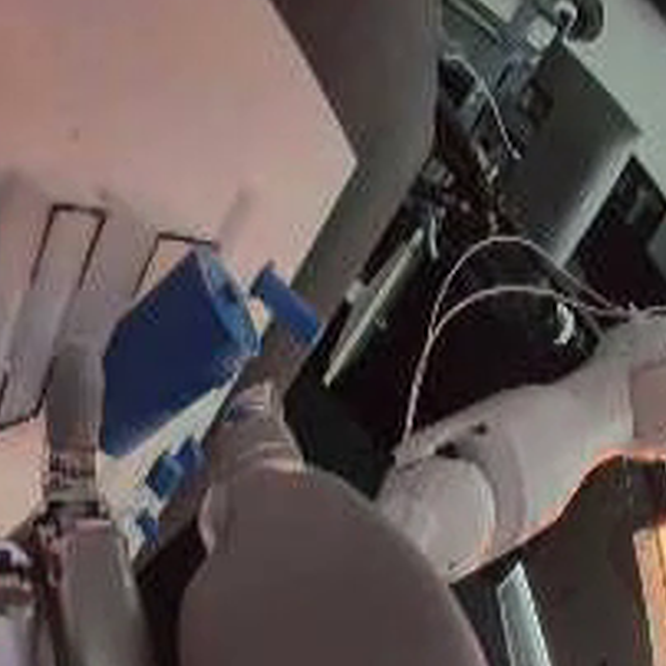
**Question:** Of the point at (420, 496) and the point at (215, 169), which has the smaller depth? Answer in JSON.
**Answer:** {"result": "point at (215, 169)"}

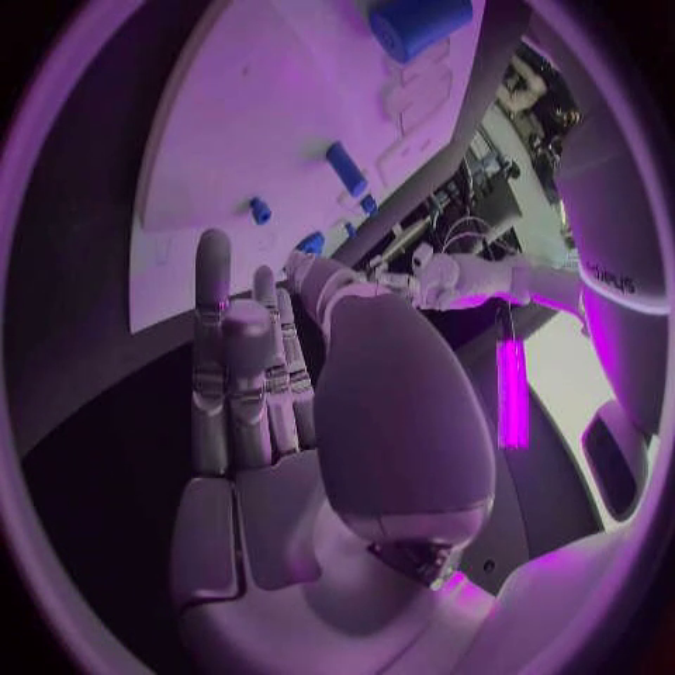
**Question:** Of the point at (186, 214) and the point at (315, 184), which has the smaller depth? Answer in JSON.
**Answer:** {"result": "point at (186, 214)"}

